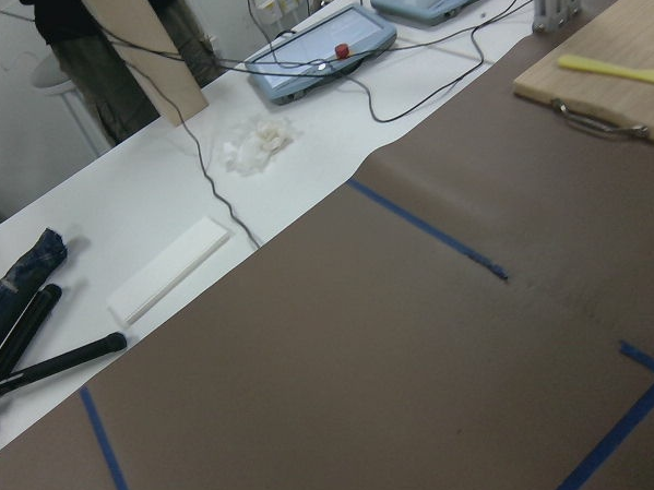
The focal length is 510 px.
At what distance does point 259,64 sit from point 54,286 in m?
0.620

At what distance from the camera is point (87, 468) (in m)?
0.491

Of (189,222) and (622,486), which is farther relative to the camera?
(189,222)

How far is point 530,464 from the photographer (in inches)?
14.69

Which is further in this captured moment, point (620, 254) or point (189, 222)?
point (189, 222)

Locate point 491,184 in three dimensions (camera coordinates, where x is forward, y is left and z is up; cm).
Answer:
(56.7, -18.3, 6.7)

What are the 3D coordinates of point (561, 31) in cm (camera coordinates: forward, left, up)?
(69.6, -32.0, 29.1)

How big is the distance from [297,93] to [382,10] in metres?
0.309

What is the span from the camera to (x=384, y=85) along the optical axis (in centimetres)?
95.8

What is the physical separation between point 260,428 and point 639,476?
0.984ft

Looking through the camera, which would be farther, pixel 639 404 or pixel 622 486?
pixel 639 404

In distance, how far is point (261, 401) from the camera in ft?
1.576

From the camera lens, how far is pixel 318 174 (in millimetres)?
848

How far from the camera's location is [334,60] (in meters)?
1.009

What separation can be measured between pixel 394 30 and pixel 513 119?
49.7 cm

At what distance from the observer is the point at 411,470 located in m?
0.397

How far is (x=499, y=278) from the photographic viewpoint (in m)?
0.485

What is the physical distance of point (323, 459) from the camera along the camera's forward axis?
1.393 feet

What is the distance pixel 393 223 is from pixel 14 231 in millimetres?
856

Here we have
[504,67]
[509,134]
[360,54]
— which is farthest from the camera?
[360,54]

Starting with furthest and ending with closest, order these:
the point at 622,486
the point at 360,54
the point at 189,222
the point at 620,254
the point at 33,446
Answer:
the point at 360,54
the point at 189,222
the point at 33,446
the point at 620,254
the point at 622,486

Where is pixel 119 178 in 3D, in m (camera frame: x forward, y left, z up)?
(1.046, 0.427, 0.137)

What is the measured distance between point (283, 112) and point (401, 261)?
573mm
